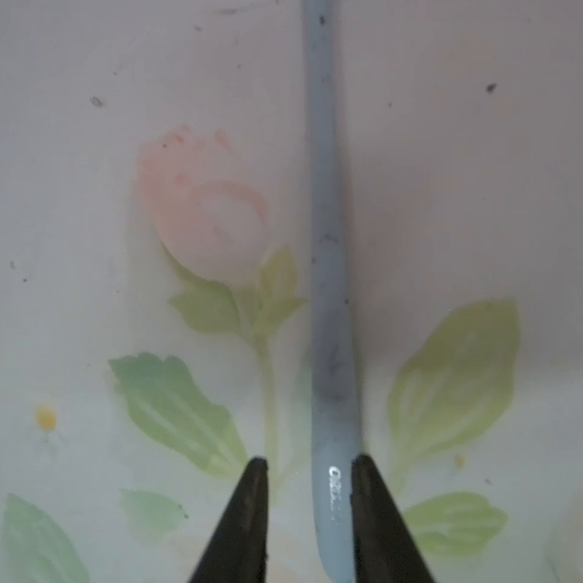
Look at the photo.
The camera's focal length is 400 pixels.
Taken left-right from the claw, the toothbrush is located 0.8 cm right.
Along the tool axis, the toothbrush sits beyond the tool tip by 2.5 cm.
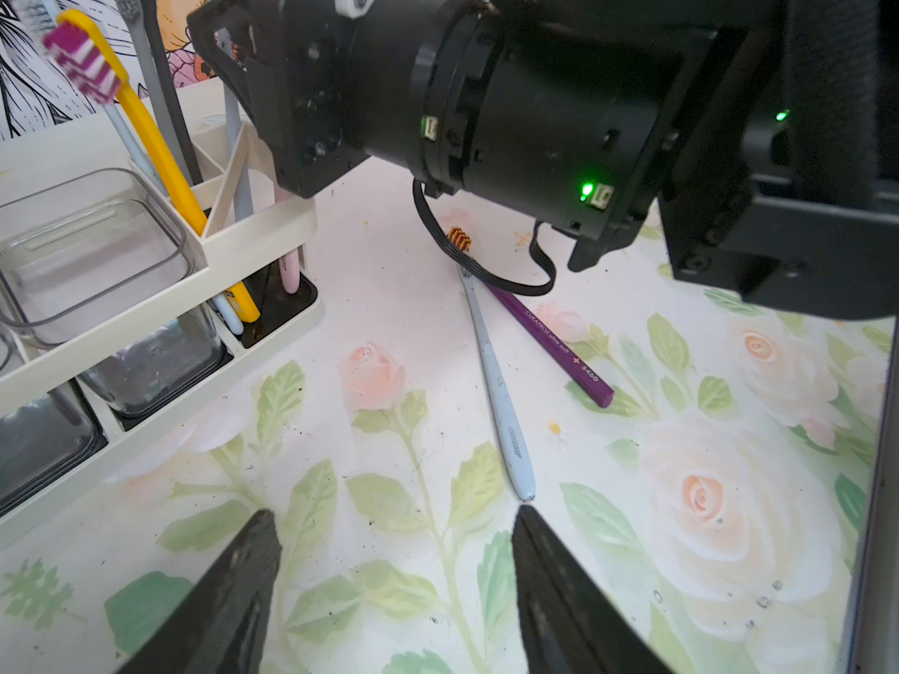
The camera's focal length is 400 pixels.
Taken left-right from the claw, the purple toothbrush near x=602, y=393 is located 14.4 cm right.
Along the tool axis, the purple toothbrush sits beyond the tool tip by 16.2 cm.
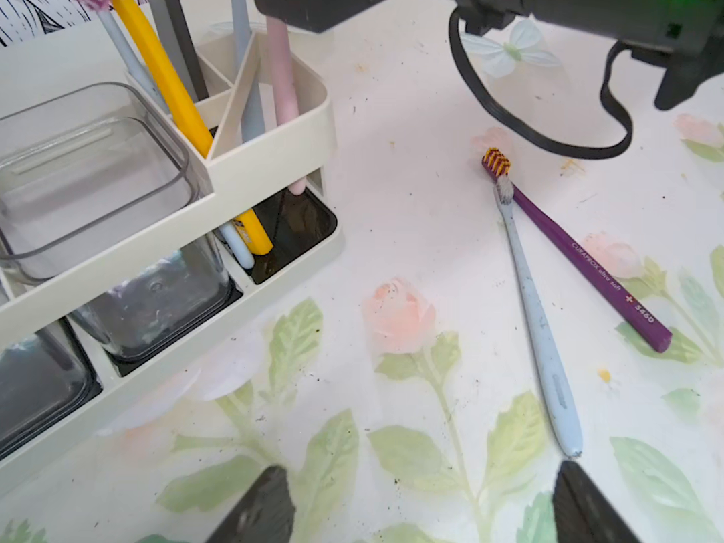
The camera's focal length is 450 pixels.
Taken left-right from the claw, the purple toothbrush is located 14.2 cm right.
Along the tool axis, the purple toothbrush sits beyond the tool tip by 16.6 cm.
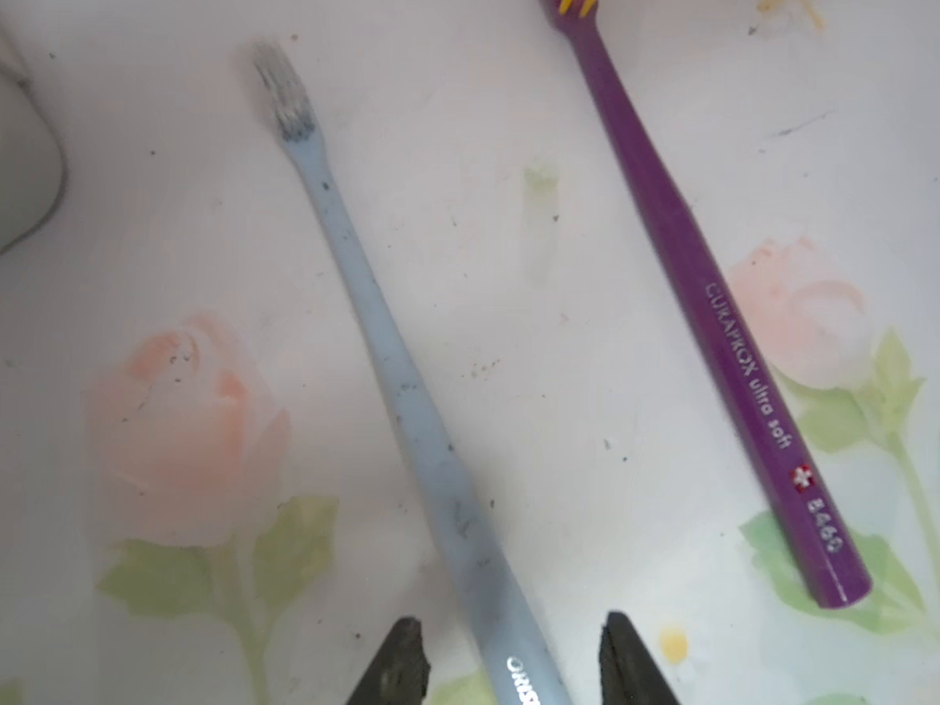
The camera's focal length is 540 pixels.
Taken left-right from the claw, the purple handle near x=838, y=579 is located 7.9 cm right.
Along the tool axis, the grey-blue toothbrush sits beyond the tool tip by 2.3 cm.
